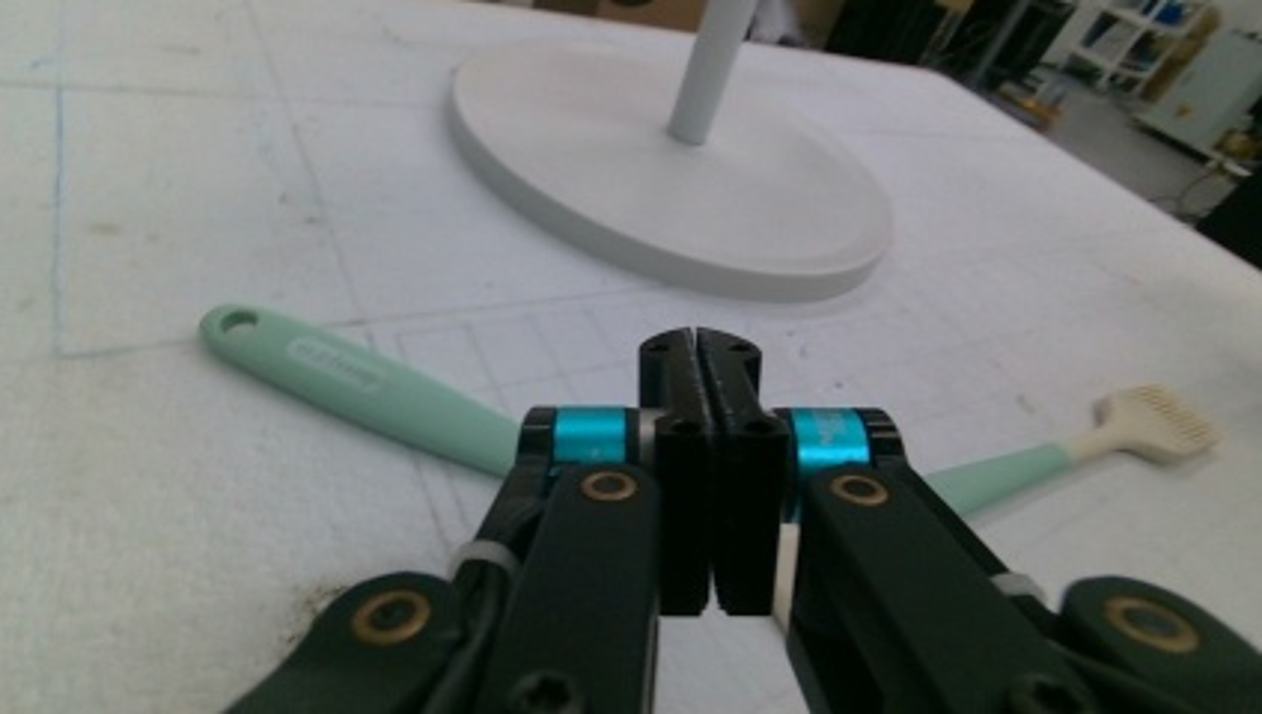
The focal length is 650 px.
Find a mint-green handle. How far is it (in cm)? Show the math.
Pixel: (364, 388)
Edge pixels: (345, 419), (374, 353)
Apparent size = √((374 - 345)² + (419 - 353)²) = 72 px
True size ≈ 1.8 cm
Distance = focal length · true size / apparent size = 650 · 1.8 / 72 = 16.2 cm
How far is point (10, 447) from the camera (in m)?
0.125
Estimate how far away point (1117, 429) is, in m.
0.235
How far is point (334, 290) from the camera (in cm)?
18.0
